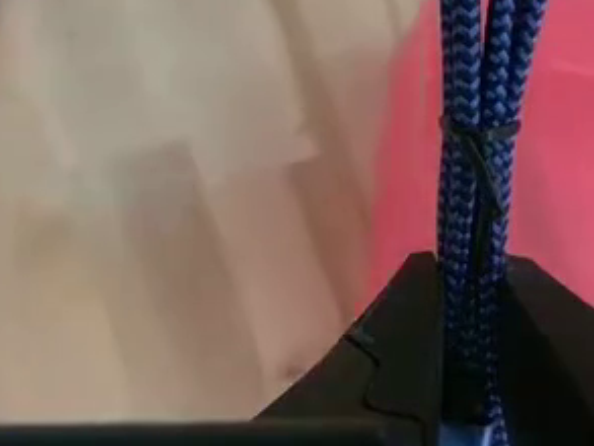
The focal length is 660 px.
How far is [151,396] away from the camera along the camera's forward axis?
0.24 meters

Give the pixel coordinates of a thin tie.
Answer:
[469,138]

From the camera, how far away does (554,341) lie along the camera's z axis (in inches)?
2.83

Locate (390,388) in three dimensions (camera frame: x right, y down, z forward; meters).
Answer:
(0.009, 0.016, 0.064)

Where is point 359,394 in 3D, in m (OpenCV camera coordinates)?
(0.006, 0.016, 0.064)

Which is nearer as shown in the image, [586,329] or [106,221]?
[586,329]

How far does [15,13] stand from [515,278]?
205 mm

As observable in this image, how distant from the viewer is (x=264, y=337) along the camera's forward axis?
0.818 ft

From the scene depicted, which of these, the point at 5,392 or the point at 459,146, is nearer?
the point at 459,146

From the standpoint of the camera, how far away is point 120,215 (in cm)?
24.1

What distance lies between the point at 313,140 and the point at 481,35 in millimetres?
165

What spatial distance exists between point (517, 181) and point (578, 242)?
0.04 m

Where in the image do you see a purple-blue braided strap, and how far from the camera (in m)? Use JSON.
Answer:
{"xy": [469, 19], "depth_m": 0.085}

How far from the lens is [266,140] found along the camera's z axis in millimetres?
248

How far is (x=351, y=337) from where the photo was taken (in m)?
0.08

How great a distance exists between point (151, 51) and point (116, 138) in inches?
1.29

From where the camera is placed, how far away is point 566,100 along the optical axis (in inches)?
10.49

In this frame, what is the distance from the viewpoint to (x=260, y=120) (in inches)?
9.73
